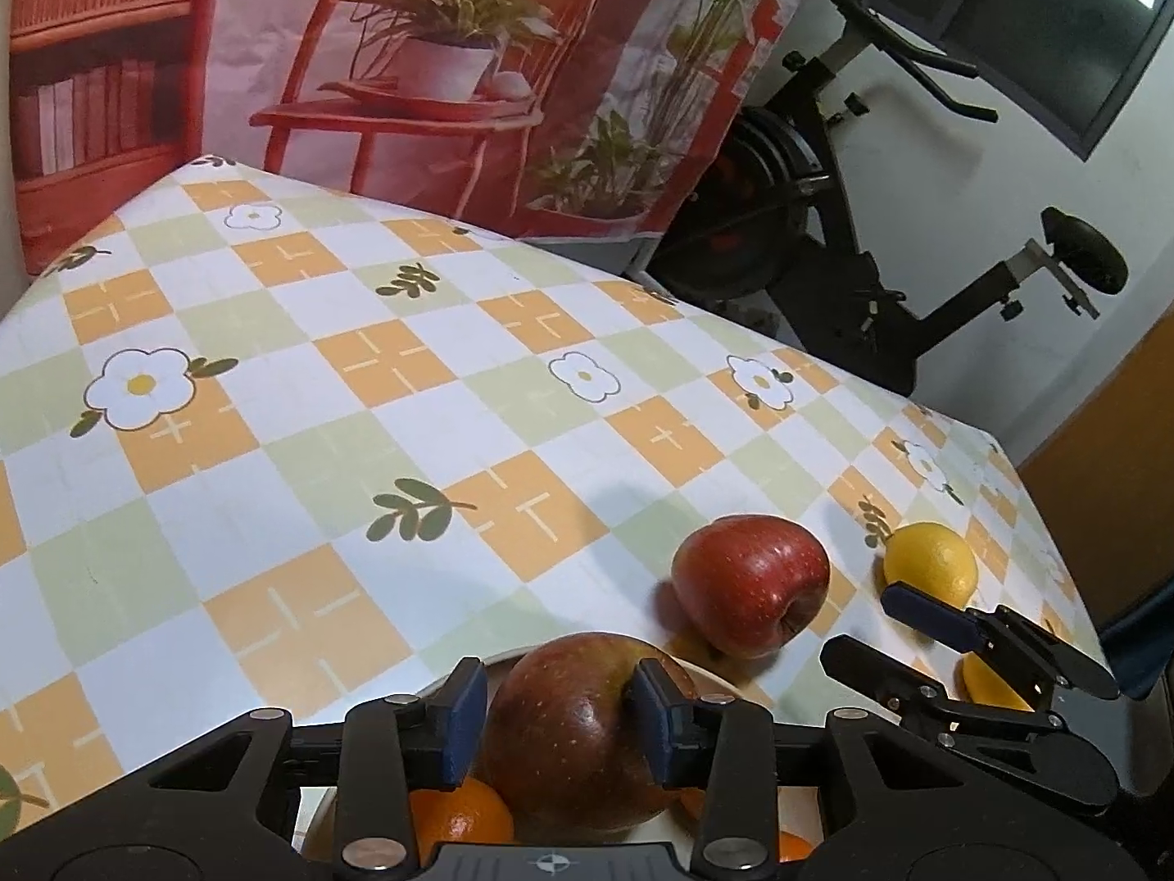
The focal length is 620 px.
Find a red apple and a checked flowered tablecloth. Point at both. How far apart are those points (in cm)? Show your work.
Red apple: at (752, 586), depth ≈ 22.0 cm
Checked flowered tablecloth: at (322, 401), depth ≈ 26.2 cm
Difference in the image plane ≈ 19.6 cm
Depth difference = 26.2 − 22.0 = 4.2 cm
Total distance = √(difference in the image plane² + depth difference²) = √(19.6² + 4.2²) = 20.0 cm
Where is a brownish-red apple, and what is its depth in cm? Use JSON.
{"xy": [576, 737], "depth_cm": 14.4}
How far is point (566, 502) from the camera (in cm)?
28.0
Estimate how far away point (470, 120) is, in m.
0.706
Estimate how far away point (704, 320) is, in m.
0.449
